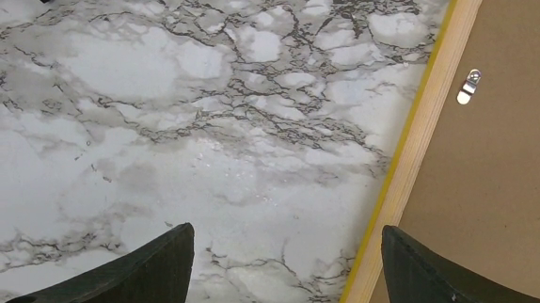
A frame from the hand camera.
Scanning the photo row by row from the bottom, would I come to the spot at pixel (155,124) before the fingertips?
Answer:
No
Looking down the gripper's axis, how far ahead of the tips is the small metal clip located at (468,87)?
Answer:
121 mm
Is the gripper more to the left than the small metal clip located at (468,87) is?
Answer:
Yes
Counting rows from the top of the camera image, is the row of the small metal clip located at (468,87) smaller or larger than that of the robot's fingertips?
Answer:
Smaller
